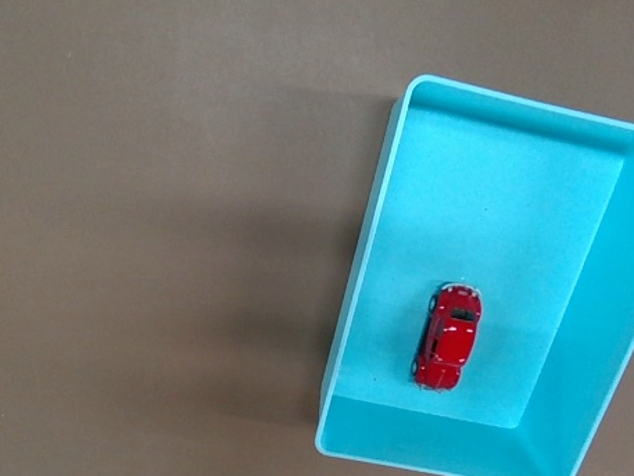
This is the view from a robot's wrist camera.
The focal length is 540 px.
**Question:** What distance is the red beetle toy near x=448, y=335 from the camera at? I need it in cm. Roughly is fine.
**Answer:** 51 cm

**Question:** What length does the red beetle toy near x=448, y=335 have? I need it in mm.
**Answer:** 105 mm

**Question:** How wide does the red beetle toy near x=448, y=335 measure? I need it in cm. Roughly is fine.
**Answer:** 5 cm

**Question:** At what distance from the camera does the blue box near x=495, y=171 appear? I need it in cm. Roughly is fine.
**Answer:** 50 cm

